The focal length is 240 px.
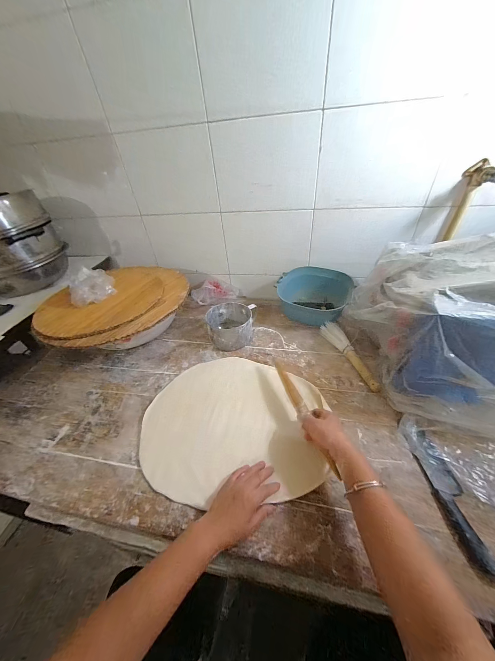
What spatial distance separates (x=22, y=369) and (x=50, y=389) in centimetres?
15.5

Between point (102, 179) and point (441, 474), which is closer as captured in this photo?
point (441, 474)

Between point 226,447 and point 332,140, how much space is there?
86.7 cm

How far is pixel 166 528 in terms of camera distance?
16.63 inches

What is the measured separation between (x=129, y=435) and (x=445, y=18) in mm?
1317

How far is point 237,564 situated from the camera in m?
0.43

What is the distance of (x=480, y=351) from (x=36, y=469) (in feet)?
3.04

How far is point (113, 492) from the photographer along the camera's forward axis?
1.534ft

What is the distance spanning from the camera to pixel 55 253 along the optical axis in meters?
0.86

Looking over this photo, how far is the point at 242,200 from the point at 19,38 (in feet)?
2.99

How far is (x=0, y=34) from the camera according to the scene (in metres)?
0.76

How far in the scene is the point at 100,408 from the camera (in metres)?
0.62

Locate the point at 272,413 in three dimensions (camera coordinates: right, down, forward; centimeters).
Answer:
(5.9, 20.0, 57.2)

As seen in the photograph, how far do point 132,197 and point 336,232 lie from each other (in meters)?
0.77

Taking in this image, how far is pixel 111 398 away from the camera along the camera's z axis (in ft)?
2.10

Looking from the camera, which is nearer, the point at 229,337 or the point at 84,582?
the point at 229,337

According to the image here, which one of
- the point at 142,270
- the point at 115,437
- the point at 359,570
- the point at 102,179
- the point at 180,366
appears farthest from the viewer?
the point at 102,179

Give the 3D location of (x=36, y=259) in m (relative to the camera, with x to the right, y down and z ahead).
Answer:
(-0.709, -0.238, 0.801)

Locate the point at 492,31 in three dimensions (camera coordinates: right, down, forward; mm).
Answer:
(612, -748, 597)

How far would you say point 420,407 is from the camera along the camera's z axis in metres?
0.53

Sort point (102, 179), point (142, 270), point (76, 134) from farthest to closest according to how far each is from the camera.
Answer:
point (102, 179) → point (76, 134) → point (142, 270)

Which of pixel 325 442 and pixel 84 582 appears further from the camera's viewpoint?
pixel 84 582

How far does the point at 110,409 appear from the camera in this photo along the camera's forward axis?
0.61m
